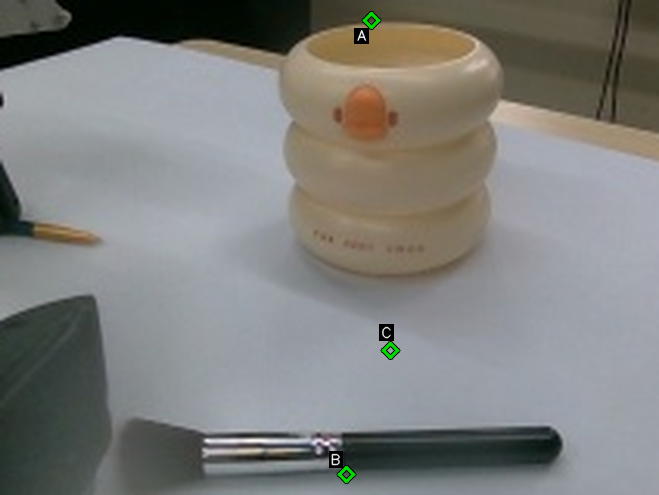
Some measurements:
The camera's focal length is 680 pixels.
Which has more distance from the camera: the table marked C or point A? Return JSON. {"value": "point A"}
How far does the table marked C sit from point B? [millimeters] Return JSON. {"value_mm": 66}
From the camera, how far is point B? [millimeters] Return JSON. {"value_mm": 224}
